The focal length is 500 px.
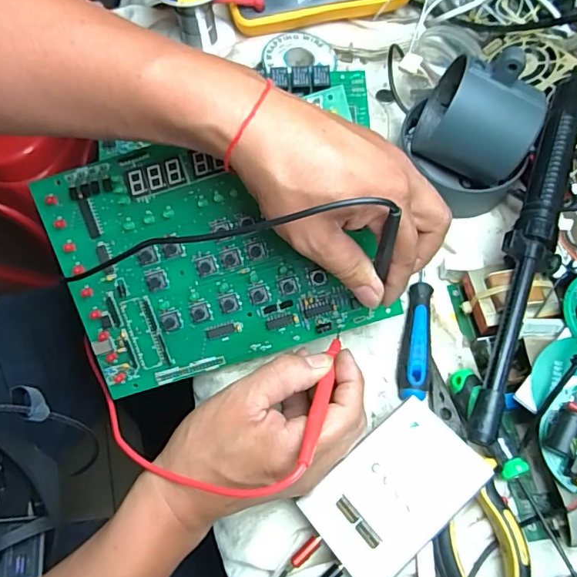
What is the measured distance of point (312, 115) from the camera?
0.258 meters

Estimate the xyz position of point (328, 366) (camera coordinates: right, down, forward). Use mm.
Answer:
(25, 48, 306)

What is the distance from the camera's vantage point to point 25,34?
0.236 meters

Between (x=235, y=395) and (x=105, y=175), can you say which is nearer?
(x=235, y=395)

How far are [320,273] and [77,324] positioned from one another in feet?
1.066

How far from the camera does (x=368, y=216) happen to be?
10.30 inches

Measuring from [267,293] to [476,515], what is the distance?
0.205 m

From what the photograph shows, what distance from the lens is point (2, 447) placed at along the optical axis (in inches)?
15.27

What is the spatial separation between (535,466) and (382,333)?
0.139 m

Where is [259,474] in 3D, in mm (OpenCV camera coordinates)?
(-16, 103, 276)

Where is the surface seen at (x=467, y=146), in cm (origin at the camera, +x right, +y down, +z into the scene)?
(13.9, -11.0, 38.5)

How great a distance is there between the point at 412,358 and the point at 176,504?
18.6cm

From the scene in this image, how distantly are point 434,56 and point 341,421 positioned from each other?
39.1cm

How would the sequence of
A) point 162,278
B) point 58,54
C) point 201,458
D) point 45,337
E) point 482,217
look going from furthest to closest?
point 45,337, point 482,217, point 162,278, point 201,458, point 58,54

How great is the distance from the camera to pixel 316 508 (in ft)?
1.000

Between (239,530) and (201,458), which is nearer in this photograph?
(201,458)

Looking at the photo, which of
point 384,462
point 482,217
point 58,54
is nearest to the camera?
point 58,54

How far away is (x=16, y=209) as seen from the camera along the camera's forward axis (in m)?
0.766

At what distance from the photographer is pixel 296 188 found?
254 millimetres

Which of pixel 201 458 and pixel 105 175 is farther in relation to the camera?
pixel 105 175

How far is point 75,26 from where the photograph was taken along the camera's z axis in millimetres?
241

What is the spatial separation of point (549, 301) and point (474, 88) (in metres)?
0.165

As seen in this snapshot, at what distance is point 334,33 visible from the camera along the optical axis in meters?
0.515
